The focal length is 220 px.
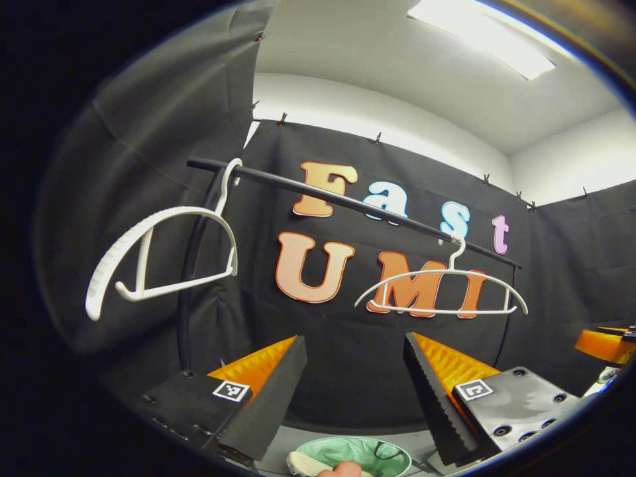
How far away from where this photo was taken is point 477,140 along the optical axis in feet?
5.579

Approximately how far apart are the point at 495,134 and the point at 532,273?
1999 millimetres

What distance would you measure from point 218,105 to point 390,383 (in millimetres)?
1501

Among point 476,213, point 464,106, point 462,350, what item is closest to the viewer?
point 462,350

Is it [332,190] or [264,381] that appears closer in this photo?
[264,381]

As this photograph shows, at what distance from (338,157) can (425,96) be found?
1.678 m

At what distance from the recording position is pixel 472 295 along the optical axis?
2.527 ft

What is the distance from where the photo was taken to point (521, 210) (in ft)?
3.239

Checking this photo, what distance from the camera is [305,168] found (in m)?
0.986

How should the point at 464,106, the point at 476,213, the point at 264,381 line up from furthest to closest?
the point at 464,106 → the point at 476,213 → the point at 264,381

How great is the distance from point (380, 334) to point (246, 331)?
60.2cm

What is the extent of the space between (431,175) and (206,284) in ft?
4.133

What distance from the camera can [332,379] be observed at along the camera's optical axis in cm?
78.8

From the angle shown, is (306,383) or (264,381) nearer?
(264,381)

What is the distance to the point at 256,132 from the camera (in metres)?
1.050

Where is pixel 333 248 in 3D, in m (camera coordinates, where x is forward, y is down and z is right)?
(0.880, 0.049, 0.064)

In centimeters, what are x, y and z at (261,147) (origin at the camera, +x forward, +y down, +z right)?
(102.4, -55.0, -32.4)

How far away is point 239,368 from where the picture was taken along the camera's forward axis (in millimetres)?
103

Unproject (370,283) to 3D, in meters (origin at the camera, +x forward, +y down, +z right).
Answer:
(0.851, 0.218, 0.217)

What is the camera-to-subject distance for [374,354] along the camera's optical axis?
2.608 ft

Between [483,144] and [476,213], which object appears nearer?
[476,213]

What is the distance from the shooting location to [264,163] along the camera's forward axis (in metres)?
1.000

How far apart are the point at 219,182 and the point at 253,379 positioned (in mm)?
274
